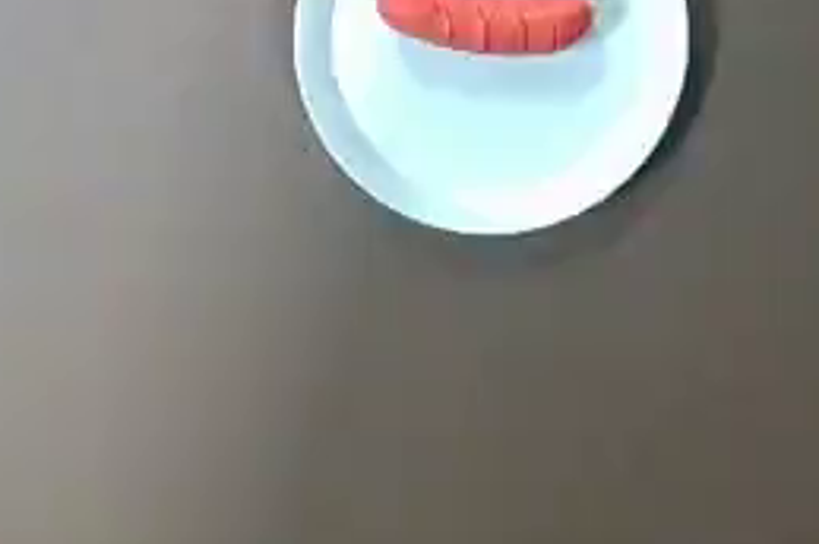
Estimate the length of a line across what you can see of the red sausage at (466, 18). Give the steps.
Actual size ≈ 9.7 cm
Endpoints: (379, 10), (590, 30)
Size in pixels = √((590 − 379)² + (30 − 10)²) = 212 px
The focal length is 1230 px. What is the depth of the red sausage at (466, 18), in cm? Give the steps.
Depth = focal length × actual size / size in pixels = 1230 × 9.7 / 212 = 56.3 cm
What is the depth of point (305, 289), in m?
0.615
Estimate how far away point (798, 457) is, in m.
0.617
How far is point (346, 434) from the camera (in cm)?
62.6
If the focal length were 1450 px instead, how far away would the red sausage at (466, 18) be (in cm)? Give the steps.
Depth = focal length × actual size / size in pixels = 1450 × 9.7 / 212 = 66.3 cm
